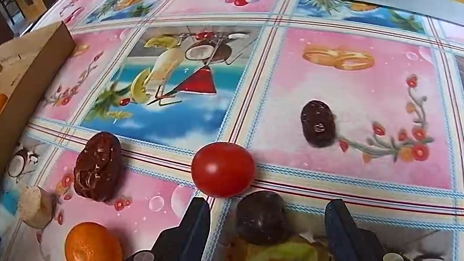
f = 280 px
Is the tomato at (222, 168) too wide to be grasped by fingers that can open only to 1 centimeter?
yes
From the dark round fruit at (262, 218), which vertical direction in the image leads to the tomato at (222, 168)? Say up or down.
up
